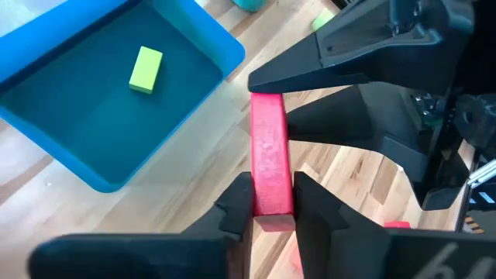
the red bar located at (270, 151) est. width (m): 0.015
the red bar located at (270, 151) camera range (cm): 10.0
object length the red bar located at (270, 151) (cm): 5.9
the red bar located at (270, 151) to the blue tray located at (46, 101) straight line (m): 0.330
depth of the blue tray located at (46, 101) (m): 0.302
